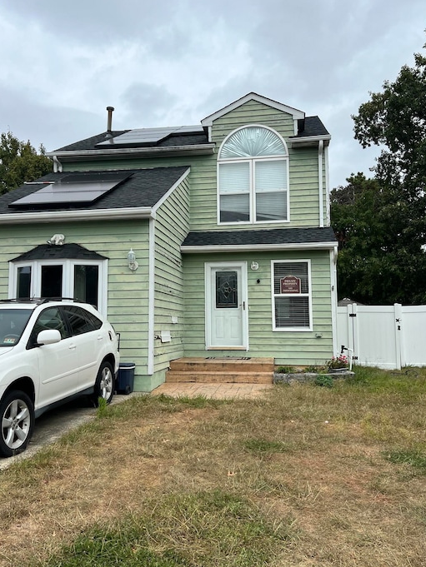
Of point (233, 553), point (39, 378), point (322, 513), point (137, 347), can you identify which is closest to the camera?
point (233, 553)

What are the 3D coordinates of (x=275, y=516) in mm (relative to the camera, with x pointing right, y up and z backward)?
(436, -1633, -3221)

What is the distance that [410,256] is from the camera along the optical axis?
19876 millimetres

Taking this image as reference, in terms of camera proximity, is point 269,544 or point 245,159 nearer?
point 269,544

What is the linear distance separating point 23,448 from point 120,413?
1.67 m

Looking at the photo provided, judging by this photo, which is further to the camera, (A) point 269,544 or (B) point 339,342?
(B) point 339,342

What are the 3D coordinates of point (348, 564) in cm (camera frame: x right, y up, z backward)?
(76, -160, -264)

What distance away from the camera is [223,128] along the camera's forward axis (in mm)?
11698

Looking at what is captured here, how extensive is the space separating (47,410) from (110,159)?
8296mm

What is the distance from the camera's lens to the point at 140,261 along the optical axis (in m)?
8.48

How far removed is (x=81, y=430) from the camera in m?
5.43

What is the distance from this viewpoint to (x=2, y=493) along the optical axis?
359 cm

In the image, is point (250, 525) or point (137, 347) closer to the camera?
point (250, 525)

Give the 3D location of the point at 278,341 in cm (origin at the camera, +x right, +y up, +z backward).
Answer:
(154, -136, -1065)

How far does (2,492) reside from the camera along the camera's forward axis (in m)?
3.60

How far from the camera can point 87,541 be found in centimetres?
279

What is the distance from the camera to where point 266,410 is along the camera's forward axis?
21.8 ft

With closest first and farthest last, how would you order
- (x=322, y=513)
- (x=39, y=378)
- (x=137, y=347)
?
(x=322, y=513) < (x=39, y=378) < (x=137, y=347)

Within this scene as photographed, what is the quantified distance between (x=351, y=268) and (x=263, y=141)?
1269 cm

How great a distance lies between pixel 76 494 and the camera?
358cm

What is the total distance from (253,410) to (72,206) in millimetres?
5285

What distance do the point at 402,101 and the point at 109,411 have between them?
20177 millimetres

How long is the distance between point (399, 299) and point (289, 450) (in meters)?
19.3
